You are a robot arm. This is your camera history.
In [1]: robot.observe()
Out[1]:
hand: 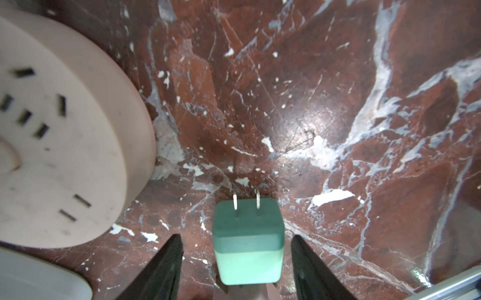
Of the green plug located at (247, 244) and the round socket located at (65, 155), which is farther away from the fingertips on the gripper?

round socket

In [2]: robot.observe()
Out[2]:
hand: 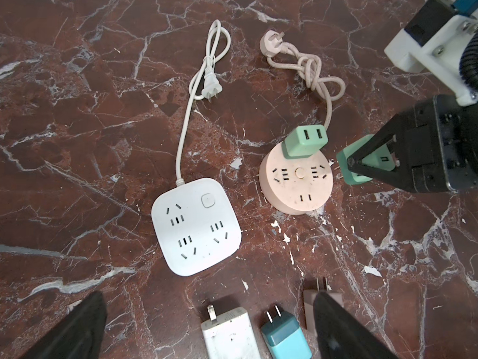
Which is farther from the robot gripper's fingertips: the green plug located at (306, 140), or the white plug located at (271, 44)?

white plug

